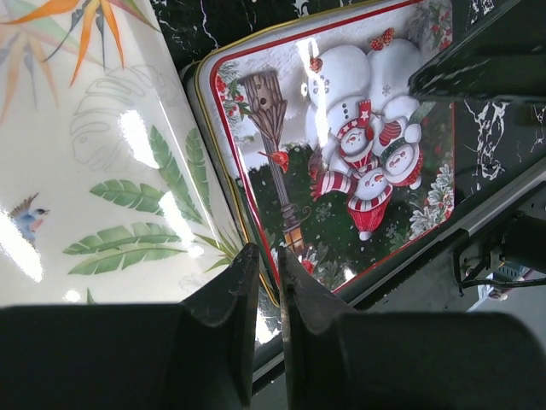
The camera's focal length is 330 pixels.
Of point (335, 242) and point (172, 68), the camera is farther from point (335, 242).
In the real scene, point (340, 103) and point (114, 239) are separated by 16.1 cm, point to point.
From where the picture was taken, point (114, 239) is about 20.8 cm away.
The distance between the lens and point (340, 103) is 19.1 cm.
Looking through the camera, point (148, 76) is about 19.5 cm away.
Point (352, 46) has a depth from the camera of 18.4 cm.
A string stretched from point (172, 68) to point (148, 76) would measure 1.9 cm.
